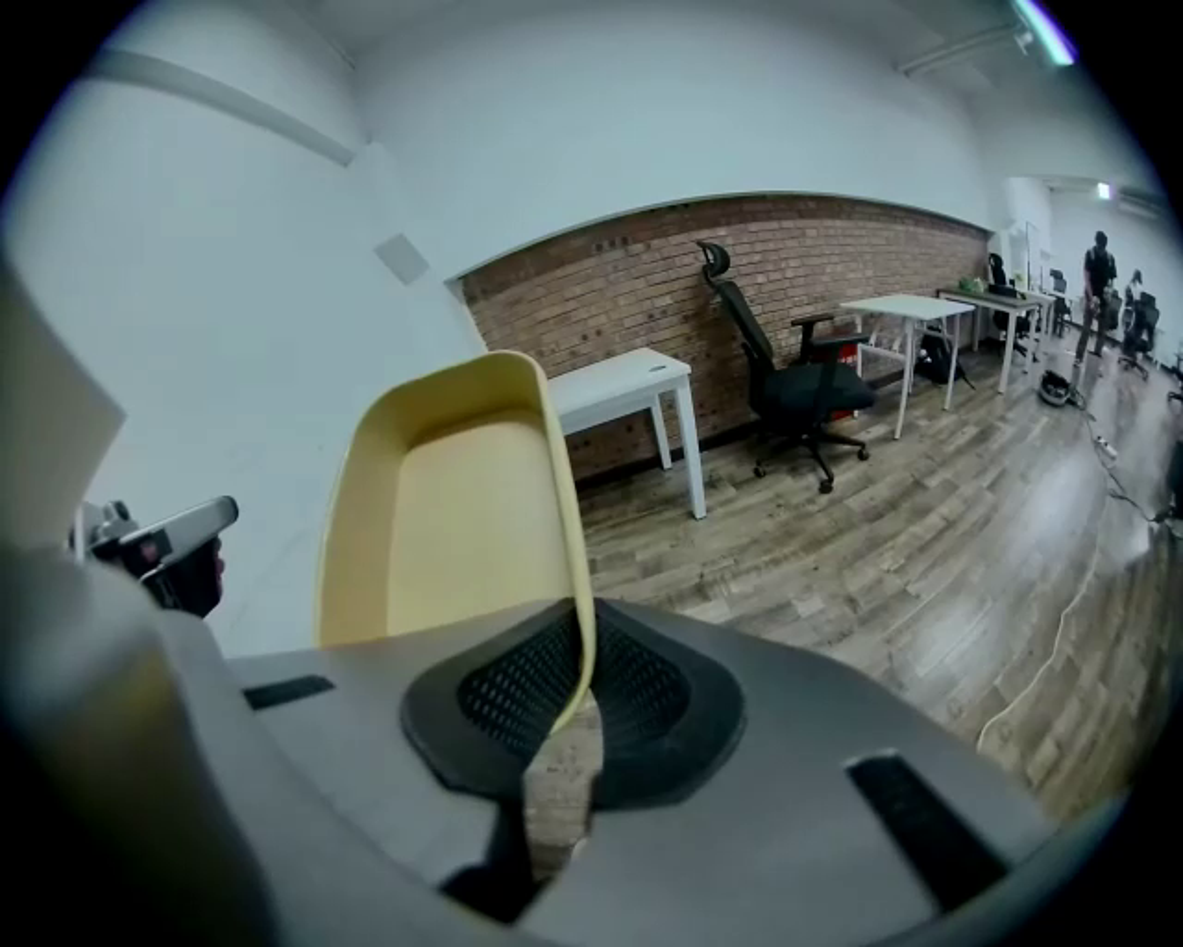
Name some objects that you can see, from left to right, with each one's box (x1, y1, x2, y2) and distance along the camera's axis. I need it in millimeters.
1. white desk: [549, 348, 706, 518]; 980 mm
2. black office chair: [699, 242, 876, 494]; 1082 mm

